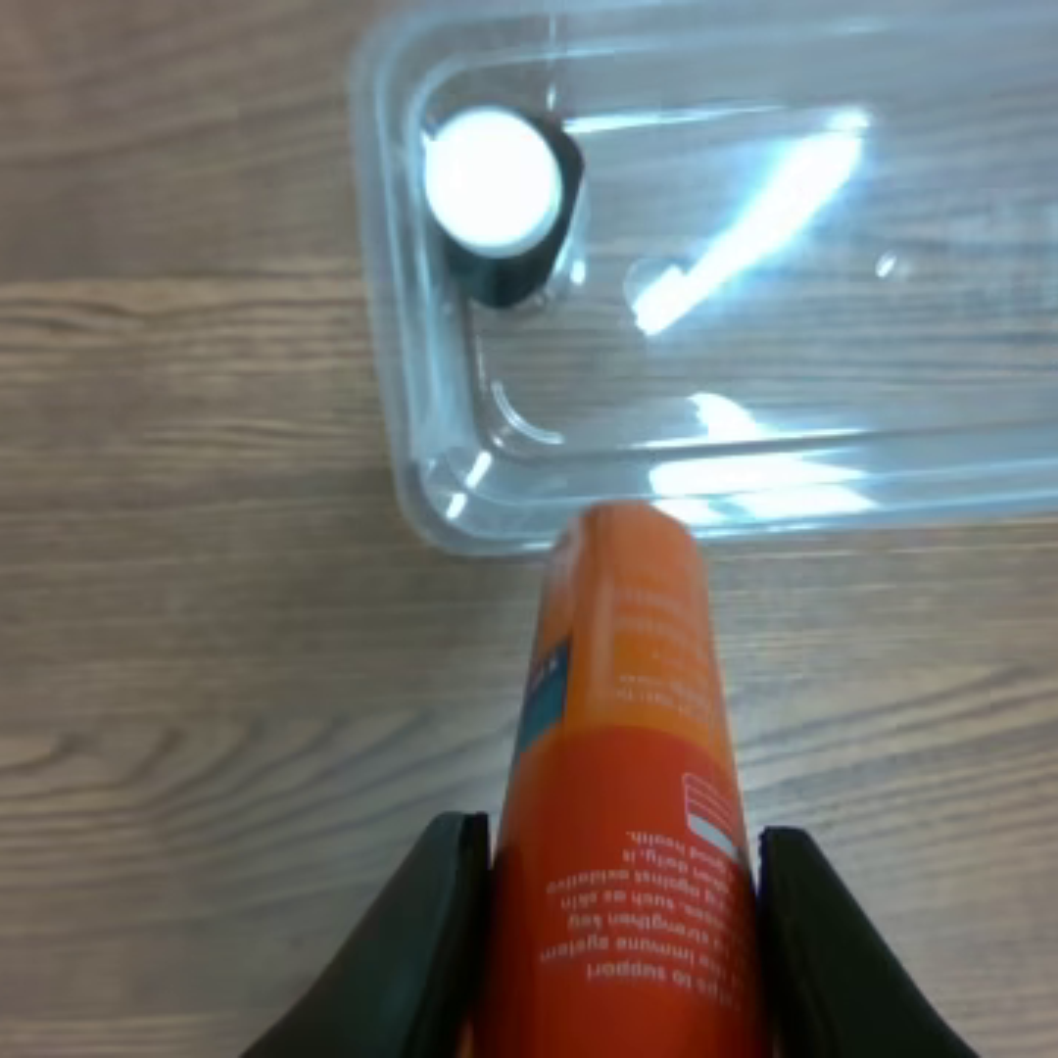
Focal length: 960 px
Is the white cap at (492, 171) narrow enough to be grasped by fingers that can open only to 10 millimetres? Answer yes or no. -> no
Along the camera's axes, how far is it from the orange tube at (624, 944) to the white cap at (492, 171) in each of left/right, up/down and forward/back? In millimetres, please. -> left: 28 millimetres, up: 111 millimetres, forward: 135 millimetres
